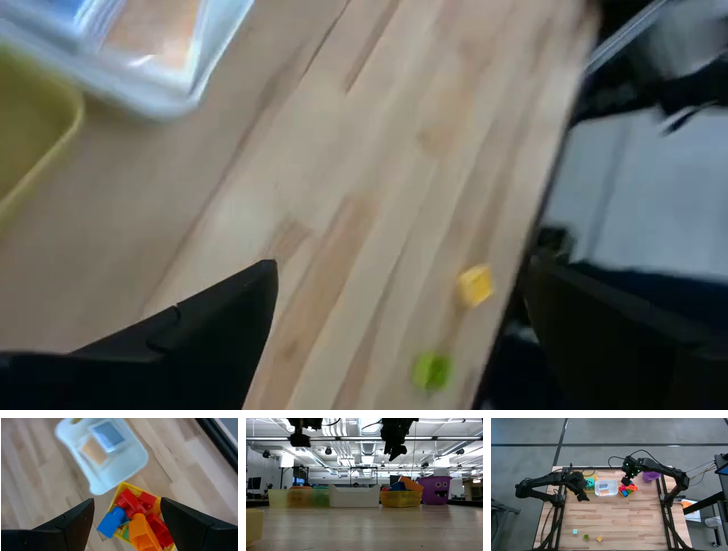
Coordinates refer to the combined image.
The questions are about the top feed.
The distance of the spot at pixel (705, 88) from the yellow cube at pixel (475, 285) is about 63.3 centimetres.
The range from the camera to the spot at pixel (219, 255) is 28.7 centimetres.
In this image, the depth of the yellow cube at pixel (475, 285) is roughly 41.4 centimetres.
